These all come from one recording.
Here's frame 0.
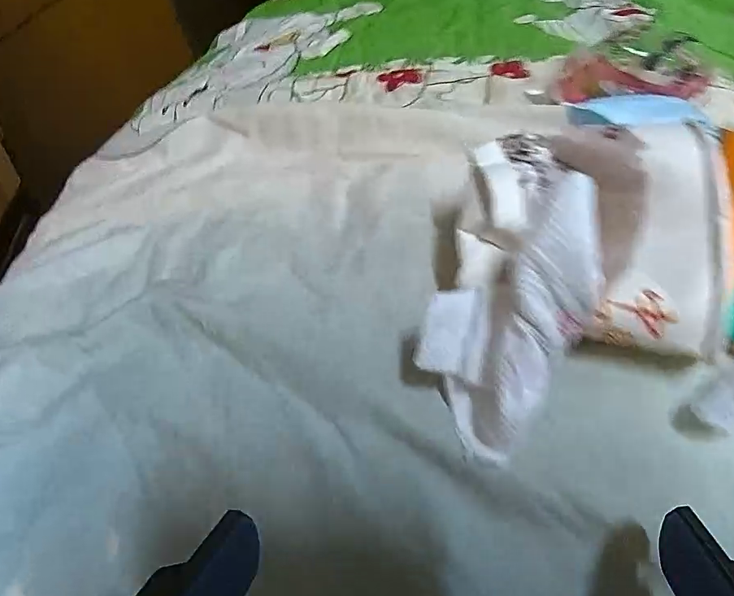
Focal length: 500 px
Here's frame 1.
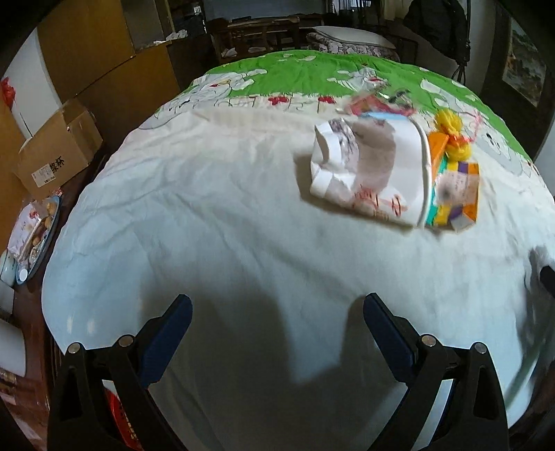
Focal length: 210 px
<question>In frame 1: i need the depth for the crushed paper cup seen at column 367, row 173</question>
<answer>~13.3 centimetres.</answer>
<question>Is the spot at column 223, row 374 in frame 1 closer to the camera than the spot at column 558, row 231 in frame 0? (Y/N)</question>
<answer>Y.</answer>
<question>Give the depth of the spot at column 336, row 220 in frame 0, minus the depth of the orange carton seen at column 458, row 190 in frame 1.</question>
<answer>8.3 centimetres.</answer>
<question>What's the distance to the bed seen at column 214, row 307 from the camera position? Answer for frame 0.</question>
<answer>~19.3 centimetres.</answer>
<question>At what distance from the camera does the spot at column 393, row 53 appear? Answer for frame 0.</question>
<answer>~31.8 centimetres.</answer>
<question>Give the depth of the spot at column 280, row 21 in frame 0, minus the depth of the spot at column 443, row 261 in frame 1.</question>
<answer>33.3 centimetres.</answer>
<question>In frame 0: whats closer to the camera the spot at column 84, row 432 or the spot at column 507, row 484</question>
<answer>The spot at column 507, row 484.</answer>
